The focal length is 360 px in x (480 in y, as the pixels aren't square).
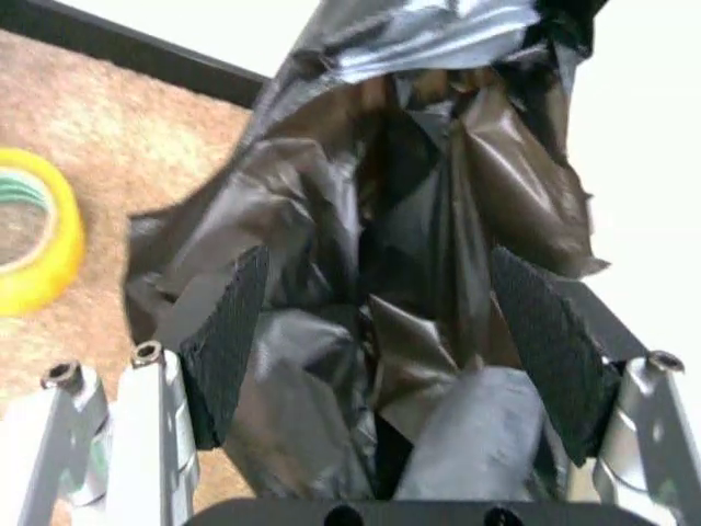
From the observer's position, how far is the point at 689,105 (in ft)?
1.798

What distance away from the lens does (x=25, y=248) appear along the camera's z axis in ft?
1.234

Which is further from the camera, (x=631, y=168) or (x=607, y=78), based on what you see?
(x=631, y=168)

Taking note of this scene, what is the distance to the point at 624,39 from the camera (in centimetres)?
46.1

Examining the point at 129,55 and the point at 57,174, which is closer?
the point at 57,174

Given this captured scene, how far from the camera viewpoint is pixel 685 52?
1.568 ft

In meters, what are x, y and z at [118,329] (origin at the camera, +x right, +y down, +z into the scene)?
(-0.250, 0.051, 0.386)

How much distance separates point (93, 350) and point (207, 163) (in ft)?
0.719

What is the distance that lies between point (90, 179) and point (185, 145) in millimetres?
115

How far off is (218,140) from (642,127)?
2.238 ft

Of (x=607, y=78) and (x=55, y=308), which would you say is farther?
(x=607, y=78)

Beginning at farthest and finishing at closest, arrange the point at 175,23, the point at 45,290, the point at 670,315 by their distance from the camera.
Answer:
the point at 670,315 → the point at 175,23 → the point at 45,290

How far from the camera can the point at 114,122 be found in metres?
0.450

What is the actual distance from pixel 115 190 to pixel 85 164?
0.131 ft

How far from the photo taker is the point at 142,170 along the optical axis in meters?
0.448

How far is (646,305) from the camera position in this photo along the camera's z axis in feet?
1.856

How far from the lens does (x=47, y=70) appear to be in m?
0.436

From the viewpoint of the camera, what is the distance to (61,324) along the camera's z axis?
36.8 cm

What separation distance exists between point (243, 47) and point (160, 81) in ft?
0.422

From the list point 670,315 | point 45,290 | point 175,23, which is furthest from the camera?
point 670,315

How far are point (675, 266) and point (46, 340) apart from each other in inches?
33.58

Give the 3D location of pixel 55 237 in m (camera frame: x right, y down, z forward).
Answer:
(-0.293, -0.023, 0.353)

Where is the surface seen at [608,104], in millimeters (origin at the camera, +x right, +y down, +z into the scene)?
(408, -190, 543)
